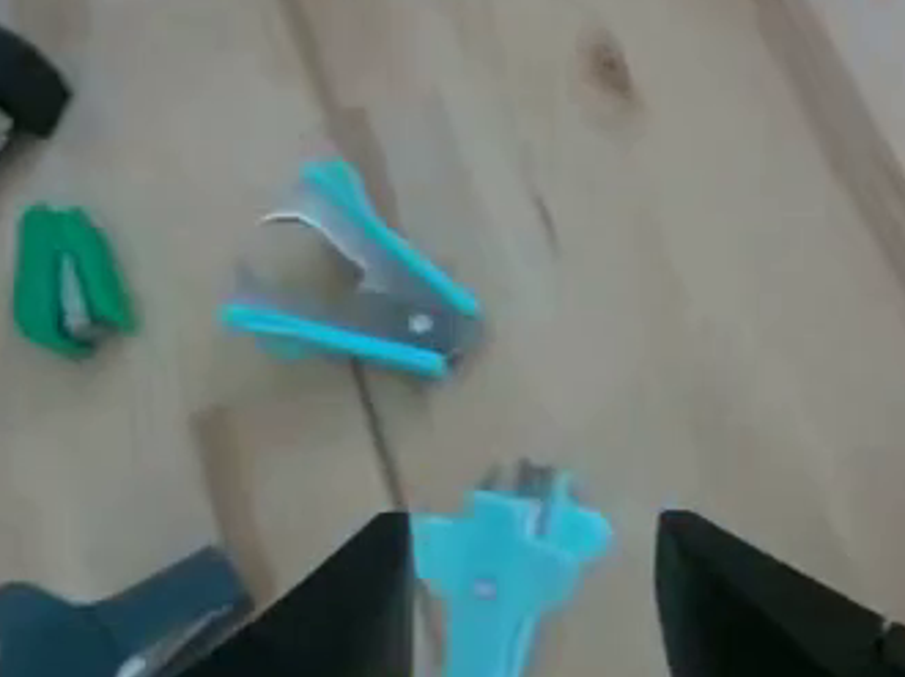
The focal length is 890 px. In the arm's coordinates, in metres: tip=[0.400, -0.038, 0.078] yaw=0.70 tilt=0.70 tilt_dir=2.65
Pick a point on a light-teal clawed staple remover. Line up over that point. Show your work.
Light-teal clawed staple remover: pixel (505, 579)
Spot straight below the gripper: (640, 611)
Gap right in the image ≈ -0.019 m
Gap up in the image ≈ 0.004 m
Image right, in the arm's axes = (cos(yaw), sin(yaw)) = (cos(0.70), sin(0.70)) = (0.765, 0.644)
Image up, in the arm's axes = (-sin(yaw), cos(yaw)) = (-0.644, 0.765)
Move = gap right * image right + gap up * image up = -0.019 * (0.765, 0.644) + 0.004 * (-0.644, 0.765) = (-0.017, -0.009) m
Target = tip + move = (0.400, -0.038) + (-0.017, -0.009) = (0.383, -0.047) m
Length of the move = sqrt((-0.017)^2 + (-0.009)^2) = 0.019 m
Lined up before the move (within 0.02 m)? 0.019 < 0.02, so yes
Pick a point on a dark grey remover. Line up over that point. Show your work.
Dark grey remover: pixel (105, 642)
Spot straight below the gripper: (640, 611)
Gap right in the image ≈ -0.100 m
Gap up in the image ≈ -0.007 m
Image right, in the arm's axes = (cos(yaw), sin(yaw)) = (cos(0.70), sin(0.70)) = (0.765, 0.644)
Image up, in the arm's axes = (-sin(yaw), cos(yaw)) = (-0.644, 0.765)
Move = gap right * image right + gap up * image up = -0.100 * (0.765, 0.644) + (-0.007) * (-0.644, 0.765) = (-0.072, -0.070) m
Target = tip + move = (0.400, -0.038) + (-0.072, -0.070) = (0.328, -0.108) m
Length of the move = sqrt((-0.072)^2 + (-0.070)^2) = 0.100 m
Lined up before the move (within 0.02 m)? 0.100 >= 0.02, so no
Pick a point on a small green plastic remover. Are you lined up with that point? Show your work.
Small green plastic remover: pixel (64, 280)
Spot straight below the gripper: (640, 611)
Gap right in the image ≈ -0.138 m
Gap up in the image ≈ 0.083 m
Image right, in the arm's axes = (cos(yaw), sin(yaw)) = (cos(0.70), sin(0.70)) = (0.765, 0.644)
Image up, in the arm's axes = (-sin(yaw), cos(yaw)) = (-0.644, 0.765)
Move = gap right * image right + gap up * image up = -0.138 * (0.765, 0.644) + 0.083 * (-0.644, 0.765) = (-0.159, -0.025) m
Target = tip + move = (0.400, -0.038) + (-0.159, -0.025) = (0.241, -0.063) m
Length of the move = sqrt((-0.159)^2 + (-0.025)^2) = 0.161 m
Lined up (within 0.02 m)? 0.161 >= 0.02, so no
